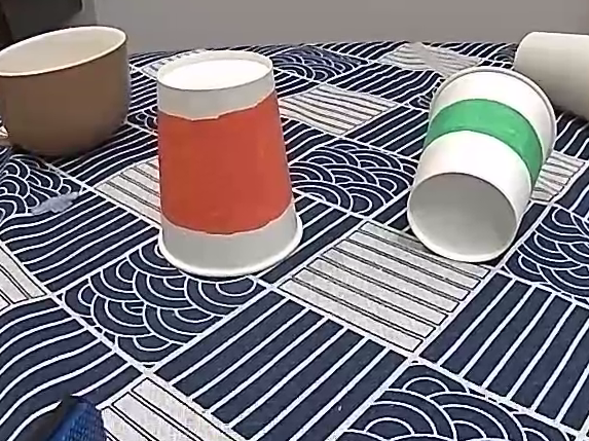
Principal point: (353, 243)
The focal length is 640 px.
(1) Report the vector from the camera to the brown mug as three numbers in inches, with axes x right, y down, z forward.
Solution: (-7.4, -3.3, 14.1)
